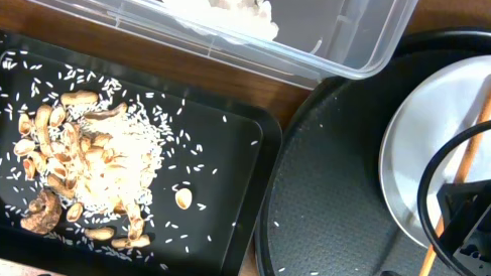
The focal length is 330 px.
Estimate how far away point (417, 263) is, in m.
0.335
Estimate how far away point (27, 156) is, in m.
0.306
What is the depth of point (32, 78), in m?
0.296
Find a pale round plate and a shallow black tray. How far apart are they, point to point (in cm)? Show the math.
Pale round plate: pixel (439, 110), depth ≈ 30.8 cm
Shallow black tray: pixel (174, 275), depth ≈ 33.1 cm
Gap across the image ≈ 30.1 cm
Depth gap = 33.1 − 30.8 = 2.3 cm
Straight-line distance = √(gap across the image² + depth gap²) = √(30.1² + 2.3²) = 30.2 cm
